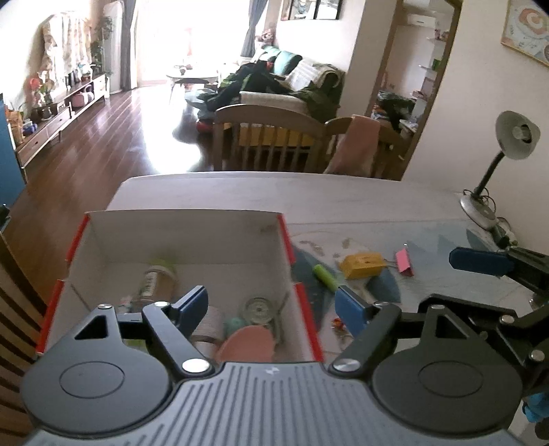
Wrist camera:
Operator: will need to grip the yellow block, how wide is it
(Unit: m)
Robot: 0.045 metres
Operator: distance between the table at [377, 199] and the yellow block at [360, 265], in m?
Robot: 0.283 metres
Operator: Which of the red-sided cardboard box and the table is at the front, depth-wise?
Robot: the red-sided cardboard box
